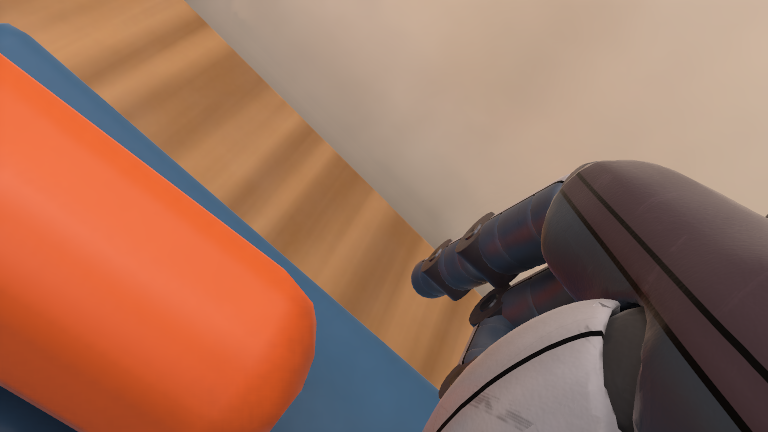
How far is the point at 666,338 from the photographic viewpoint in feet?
0.218

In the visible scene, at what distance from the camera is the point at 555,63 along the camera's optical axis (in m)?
0.420

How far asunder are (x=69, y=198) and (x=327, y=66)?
0.364 m

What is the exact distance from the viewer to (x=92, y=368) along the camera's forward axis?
129 mm

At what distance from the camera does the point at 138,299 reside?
12.7 cm

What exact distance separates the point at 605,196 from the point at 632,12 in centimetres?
33.5

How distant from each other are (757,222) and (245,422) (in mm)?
106

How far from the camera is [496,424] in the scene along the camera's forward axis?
0.077 meters

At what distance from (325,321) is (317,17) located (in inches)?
11.16

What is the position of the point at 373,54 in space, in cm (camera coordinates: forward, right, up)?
(45.6, -0.8, 11.6)

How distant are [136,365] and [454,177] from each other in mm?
384

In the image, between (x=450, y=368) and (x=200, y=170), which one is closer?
(x=200, y=170)

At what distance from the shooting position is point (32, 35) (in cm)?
32.2

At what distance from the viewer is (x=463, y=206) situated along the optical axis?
0.505 meters

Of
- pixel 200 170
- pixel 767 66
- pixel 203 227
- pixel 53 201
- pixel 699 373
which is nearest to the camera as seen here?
pixel 699 373

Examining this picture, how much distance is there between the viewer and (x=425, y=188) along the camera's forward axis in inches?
19.95

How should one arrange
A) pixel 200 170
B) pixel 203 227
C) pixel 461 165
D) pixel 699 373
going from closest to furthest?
pixel 699 373
pixel 203 227
pixel 200 170
pixel 461 165

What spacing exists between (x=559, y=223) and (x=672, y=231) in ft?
0.081

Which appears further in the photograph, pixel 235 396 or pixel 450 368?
pixel 450 368

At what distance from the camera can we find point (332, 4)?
0.445 metres

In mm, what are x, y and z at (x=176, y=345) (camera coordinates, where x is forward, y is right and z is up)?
(130, -42, -26)

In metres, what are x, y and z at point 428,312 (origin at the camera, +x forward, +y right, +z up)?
(0.425, 0.030, -0.064)

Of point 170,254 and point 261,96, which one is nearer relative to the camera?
point 170,254
